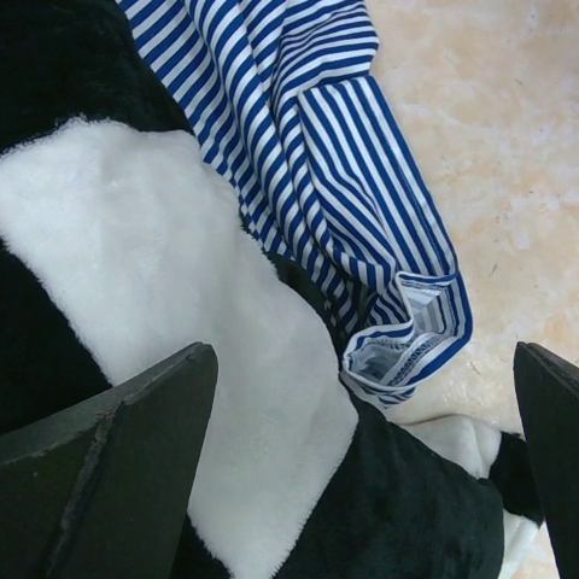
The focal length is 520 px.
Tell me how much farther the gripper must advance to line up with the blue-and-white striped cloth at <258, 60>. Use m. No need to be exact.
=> 0.23 meters.
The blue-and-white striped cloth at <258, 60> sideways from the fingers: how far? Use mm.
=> 66 millimeters to the left.
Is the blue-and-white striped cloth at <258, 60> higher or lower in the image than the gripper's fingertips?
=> Higher.
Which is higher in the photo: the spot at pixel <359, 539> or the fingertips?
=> The fingertips.
